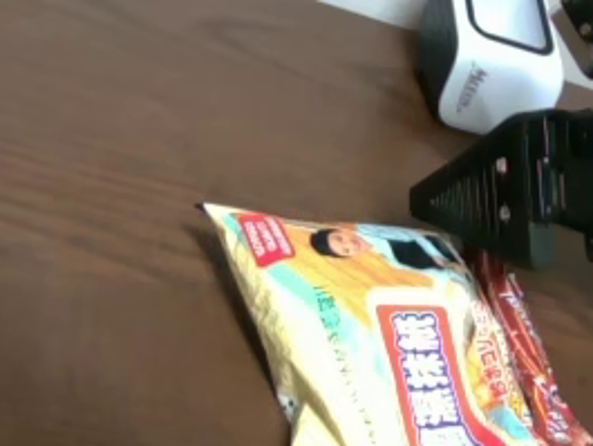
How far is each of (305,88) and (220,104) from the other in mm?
72

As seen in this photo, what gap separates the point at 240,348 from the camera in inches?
11.87

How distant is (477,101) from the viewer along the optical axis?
0.49m

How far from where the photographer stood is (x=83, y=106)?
0.39 metres

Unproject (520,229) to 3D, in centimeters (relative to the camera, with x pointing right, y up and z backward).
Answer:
(9.5, -0.3, -30.4)

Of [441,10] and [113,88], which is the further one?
[441,10]

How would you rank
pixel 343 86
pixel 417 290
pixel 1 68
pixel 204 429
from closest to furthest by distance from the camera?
pixel 204 429 < pixel 417 290 < pixel 1 68 < pixel 343 86

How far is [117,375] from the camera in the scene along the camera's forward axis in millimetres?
272

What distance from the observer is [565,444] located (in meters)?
0.28

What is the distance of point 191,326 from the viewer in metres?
0.30

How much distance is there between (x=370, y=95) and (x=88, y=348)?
0.29 metres

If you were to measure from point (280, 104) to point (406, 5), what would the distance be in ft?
0.67

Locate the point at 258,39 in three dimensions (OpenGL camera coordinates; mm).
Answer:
(-25, 125, -507)

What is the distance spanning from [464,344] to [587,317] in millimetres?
144

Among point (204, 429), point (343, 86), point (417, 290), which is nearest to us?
point (204, 429)

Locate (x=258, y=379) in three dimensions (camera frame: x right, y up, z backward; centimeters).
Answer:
(-1.5, -6.3, -29.3)

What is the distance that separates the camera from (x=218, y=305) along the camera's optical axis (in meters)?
0.32

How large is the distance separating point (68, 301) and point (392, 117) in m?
0.28

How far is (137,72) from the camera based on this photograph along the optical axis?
425 mm

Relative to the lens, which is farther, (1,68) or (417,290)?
(1,68)

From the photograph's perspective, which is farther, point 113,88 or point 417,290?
point 113,88

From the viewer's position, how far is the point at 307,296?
273 mm

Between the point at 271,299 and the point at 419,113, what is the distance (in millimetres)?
275
